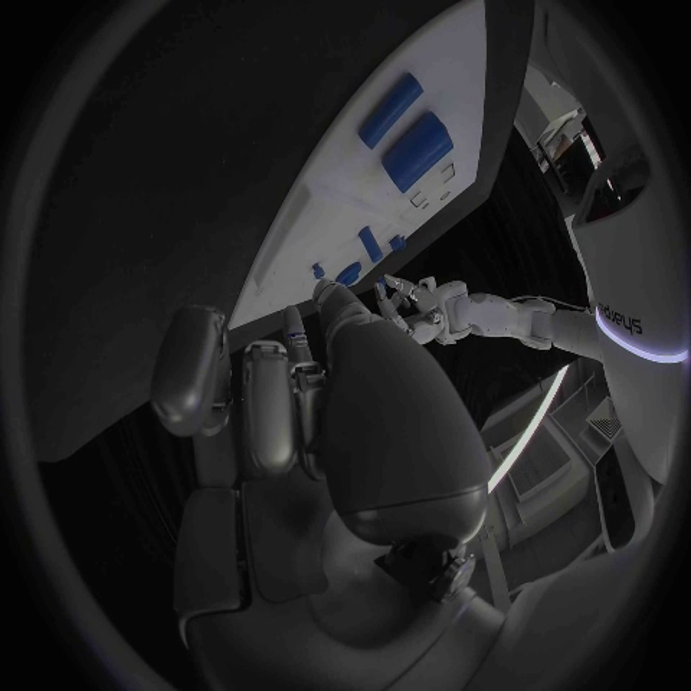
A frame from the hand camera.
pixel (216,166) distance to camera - 7.4 centimeters.
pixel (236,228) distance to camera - 12.4 centimeters.
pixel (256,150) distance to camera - 8.2 centimeters.
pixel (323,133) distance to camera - 9.5 centimeters.
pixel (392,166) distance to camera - 13.3 centimeters.
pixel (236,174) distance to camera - 8.7 centimeters.
